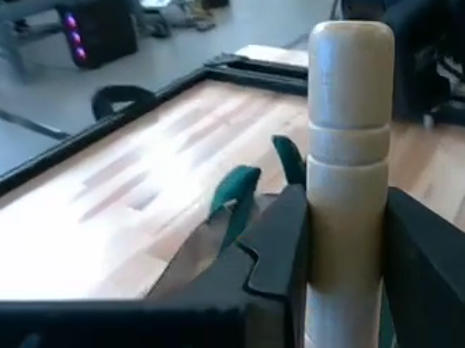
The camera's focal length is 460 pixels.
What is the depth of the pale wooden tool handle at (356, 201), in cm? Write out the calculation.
Physical span ≈ 1.6 cm
Edges: (309, 200), (385, 202)
Span in the image = √((385 − 309)² + (202 − 200)²) = 76 px
Depth = focal length × physical span / span in the image = 460 × 1.6 / 76 = 9.7 cm
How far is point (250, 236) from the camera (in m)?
0.078
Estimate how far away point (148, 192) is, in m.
0.553
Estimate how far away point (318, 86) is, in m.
0.095
